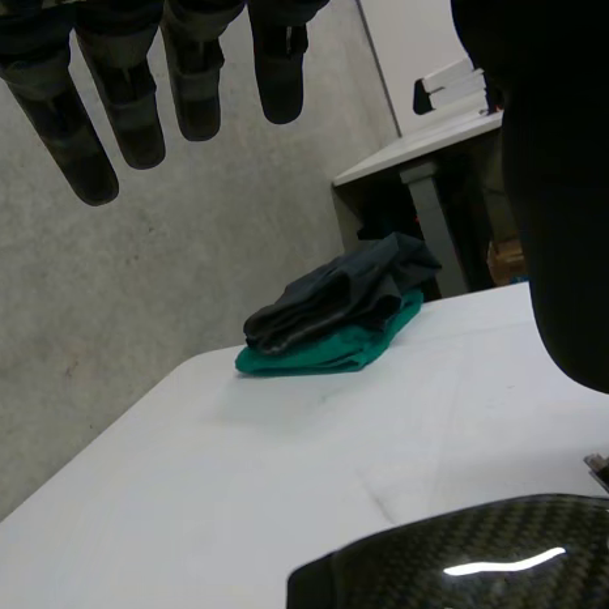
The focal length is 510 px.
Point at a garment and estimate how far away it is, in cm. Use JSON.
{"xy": [361, 288], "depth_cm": 61.3}
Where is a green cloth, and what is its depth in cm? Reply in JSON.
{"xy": [352, 346], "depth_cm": 62.2}
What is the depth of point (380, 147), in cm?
231.9
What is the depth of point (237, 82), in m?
1.338
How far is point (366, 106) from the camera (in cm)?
225.4
